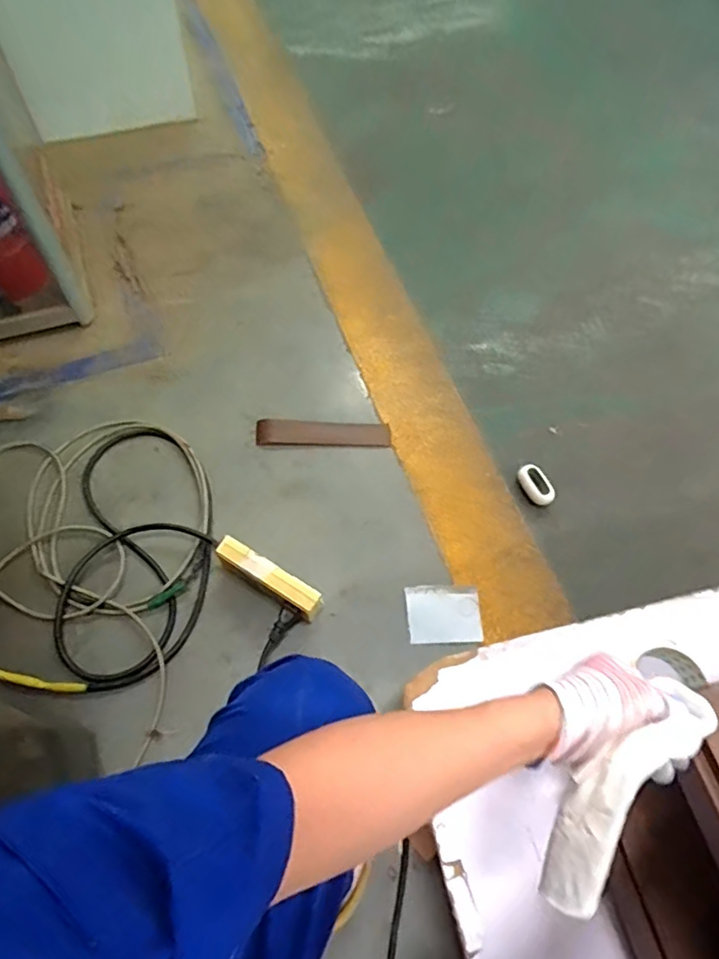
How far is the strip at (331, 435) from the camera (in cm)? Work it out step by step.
Edges: (255, 432), (390, 436)
Real size ≈ 24.0 cm
Size in pixels = √((390 - 255)² + (436 - 432)²) = 135 px
Focal length ≈ 570 px
Depth = focal length · real size / size in pixels = 570 · 24.0 / 135 = 101.3 cm
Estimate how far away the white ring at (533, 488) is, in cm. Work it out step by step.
Edges: (522, 466), (549, 505)
Real size ≈ 8.0 cm
Size in pixels = √((549 - 522)² + (505 - 466)²) = 47 px
Depth = focal length · real size / size in pixels = 570 · 8.0 / 47 = 97.0 cm
